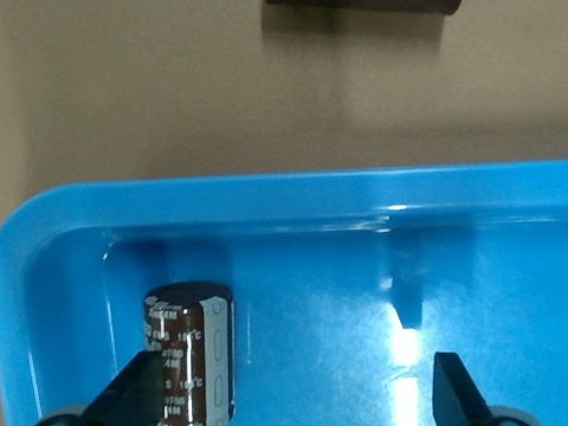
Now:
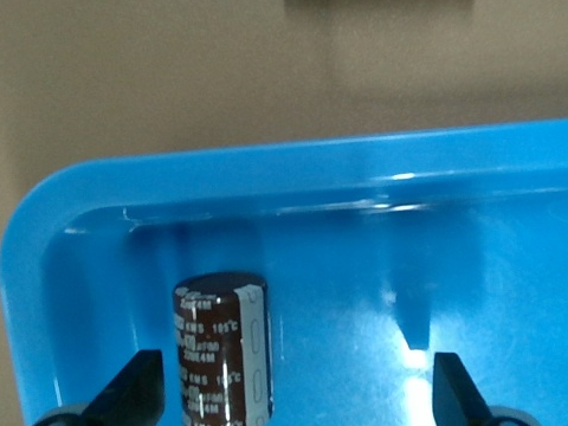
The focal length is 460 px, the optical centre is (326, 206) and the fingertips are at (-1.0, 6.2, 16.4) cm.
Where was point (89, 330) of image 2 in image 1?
[68, 334]
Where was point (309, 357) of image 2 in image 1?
[276, 364]
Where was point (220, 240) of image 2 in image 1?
[192, 253]
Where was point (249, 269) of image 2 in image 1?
[217, 279]
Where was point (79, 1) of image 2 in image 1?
[68, 26]
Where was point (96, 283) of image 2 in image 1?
[76, 291]
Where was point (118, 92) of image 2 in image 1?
[103, 114]
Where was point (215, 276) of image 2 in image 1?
[185, 286]
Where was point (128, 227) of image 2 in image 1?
[108, 242]
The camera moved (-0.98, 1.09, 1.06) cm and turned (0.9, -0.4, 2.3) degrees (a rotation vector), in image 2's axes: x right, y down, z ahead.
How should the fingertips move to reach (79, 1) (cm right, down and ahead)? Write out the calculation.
Same point in image 1: (68, 26)
Lens distortion: small
Corrected for the turn = (68, 26) rotated by (-0.9, 0.4, -2.3) degrees = (67, 45)
Parallax in y = 45 − 1 = 44 px
Pixels from centre = 45 − 206 = -161 px
Depth = (focal length × move down − pixels from centre × move ahead) ÷ parallax = (460 × 1.09 − (-161) × 1.06) ÷ 44 = (501.4 − (-170.66)) ÷ 44 = 672.06 ÷ 44 = 15.3 cm
Right of the camera = (x − centre x) × depth ÷ focal length = (79 − 326) × 15.3 ÷ 460 = -8.2 cm
Down from the camera = (y − centre y) × depth ÷ focal length = (1 − 206) × 15.3 ÷ 460 = -6.8 cm
From the fingertips = (right, down, depth) − fingertips = (-8.2, -6.8, 15.3) − (-1.0, 6.2, 16.4) = (-7.2, -13.0, -1.1) cm
Between the fingers? no
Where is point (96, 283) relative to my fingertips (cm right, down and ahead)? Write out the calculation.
Same point in image 1: (76, 291)
Lens distortion: small
Corrected for the turn = (76, 291) rotated by (-0.9, 0.4, -2.3) degrees = (83, 308)
Parallax in y = 308 − 283 = 25 px
Pixels from centre = 308 − 206 = 102 px
Depth = (focal length × move down − pixels from centre × move ahead) ÷ parallax = (460 × 1.09 − 102 × 1.06) ÷ 25 = (501.4 − 108.12) ÷ 25 = 393.28 ÷ 25 = 15.7 cm
Right of the camera = (x − centre x) × depth ÷ focal length = (96 − 326) × 15.7 ÷ 460 = -7.8 cm
Down from the camera = (y − centre y) × depth ÷ focal length = (283 − 206) × 15.7 ÷ 460 = 2.6 cm
From the fingertips = (right, down, depth) − fingertips = (-7.8, 2.6, 15.7) − (-1.0, 6.2, 16.4) = (-6.8, -3.6, -0.7) cm
Between the fingers? no
